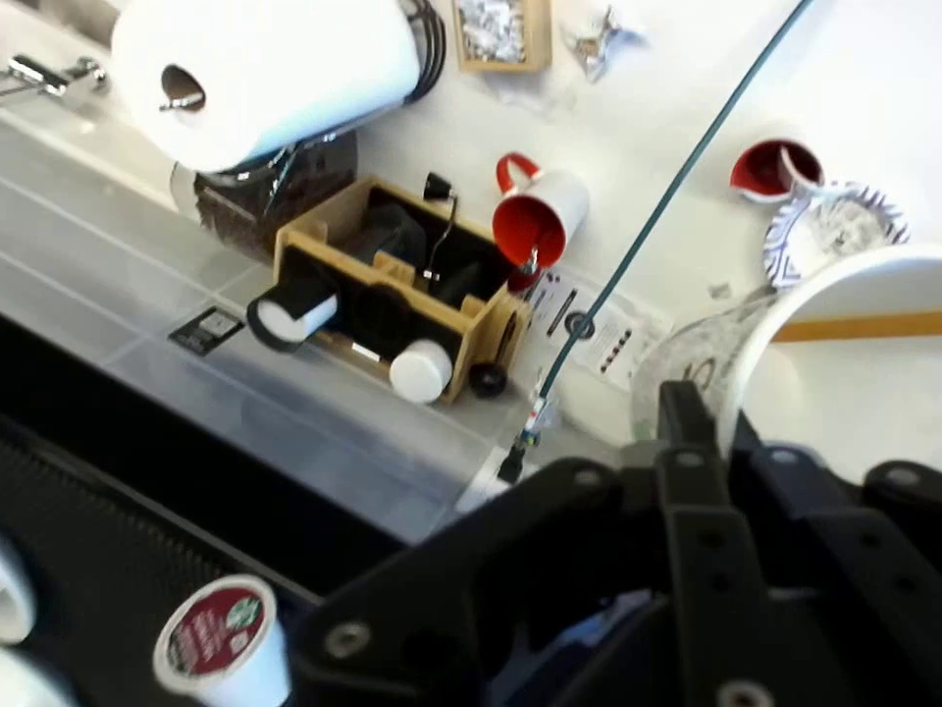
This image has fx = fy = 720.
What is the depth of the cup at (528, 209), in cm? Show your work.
Real size ≈ 11.0 cm
Edges: (497, 207), (586, 215)
Size in the image = √((586 - 497)² + (215 - 207)²) = 89 px
Depth = focal length · real size / size in the image = 720 · 11.0 / 89 = 89.0 cm
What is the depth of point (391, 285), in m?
0.82
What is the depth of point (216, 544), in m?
0.34
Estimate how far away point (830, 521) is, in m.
0.10
